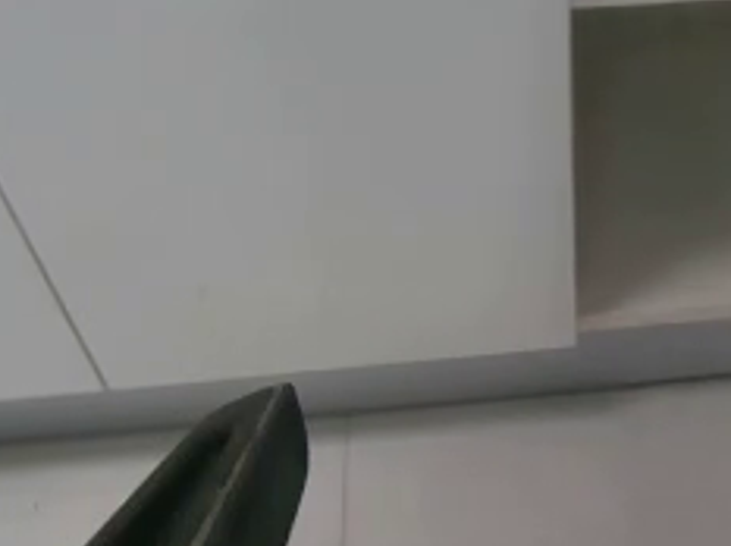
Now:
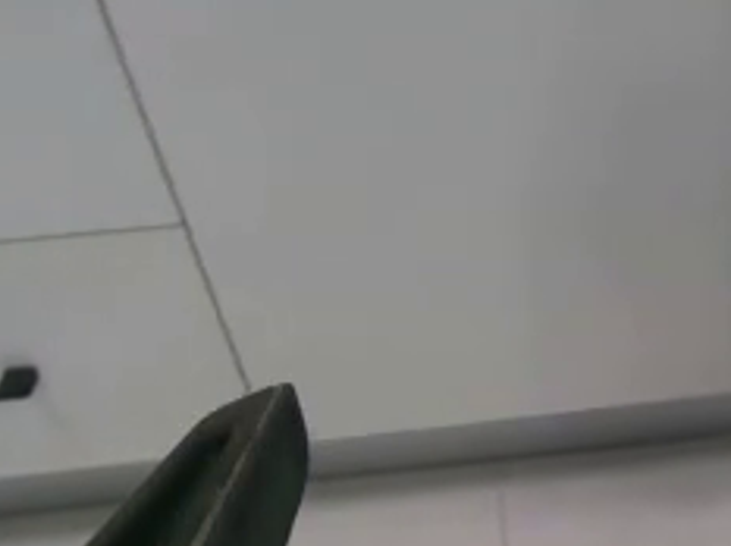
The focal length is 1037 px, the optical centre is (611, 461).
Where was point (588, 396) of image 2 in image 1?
[416, 351]
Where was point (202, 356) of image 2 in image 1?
[25, 297]
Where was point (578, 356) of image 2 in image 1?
[399, 310]
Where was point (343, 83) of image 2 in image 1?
[116, 30]
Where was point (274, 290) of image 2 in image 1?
[82, 234]
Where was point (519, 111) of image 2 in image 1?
[295, 61]
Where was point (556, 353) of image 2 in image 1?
[376, 306]
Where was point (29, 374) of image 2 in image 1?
out of view
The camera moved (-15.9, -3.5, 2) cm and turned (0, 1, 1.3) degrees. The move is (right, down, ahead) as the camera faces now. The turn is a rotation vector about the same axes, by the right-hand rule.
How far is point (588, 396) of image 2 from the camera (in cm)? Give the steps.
Same point in image 1: (416, 351)
Lens distortion: small
Corrected for the turn = (416, 351) rotated by (0, -1, -1.3) degrees = (395, 355)
Shift in x = 395 - 588 = -193 px
Pixels from centre = 395 - 611 = -216 px
Depth = (focal length * move right - pixels from centre * move ahead) / shift = (1037 * (-15.9) - (-216) * 2) / (-193) = (-16488.3 - (-432)) / (-193) = -16056.3 / (-193) = 83.2 cm
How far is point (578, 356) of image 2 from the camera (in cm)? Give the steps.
Same point in image 1: (399, 310)
Lens distortion: small
Corrected for the turn = (399, 310) rotated by (0, -1, -1.3) degrees = (377, 315)
Shift in x = 377 - 578 = -201 px
Pixels from centre = 377 - 611 = -234 px
Depth = (focal length * move right - pixels from centre * move ahead) / shift = (1037 * (-15.9) - (-234) * 2) / (-201) = (-16488.3 - (-468)) / (-201) = -16020.3 / (-201) = 79.7 cm
